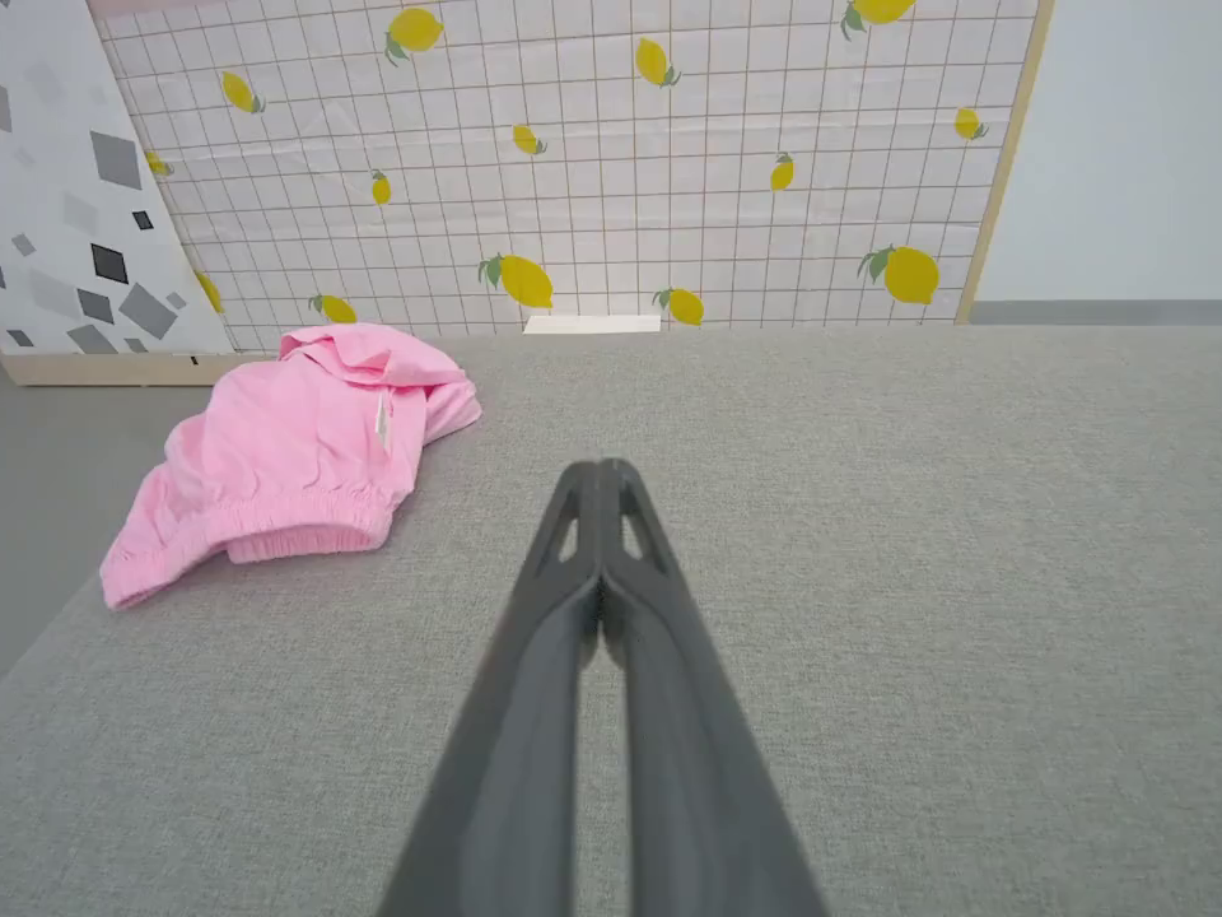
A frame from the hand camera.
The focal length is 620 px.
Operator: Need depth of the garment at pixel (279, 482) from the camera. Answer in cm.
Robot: 29.8 centimeters
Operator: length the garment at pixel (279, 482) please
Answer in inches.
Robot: 7.4 inches
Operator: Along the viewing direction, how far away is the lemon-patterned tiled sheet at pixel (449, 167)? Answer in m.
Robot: 0.903 meters
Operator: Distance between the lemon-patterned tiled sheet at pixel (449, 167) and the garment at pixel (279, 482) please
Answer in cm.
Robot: 73.4 centimeters
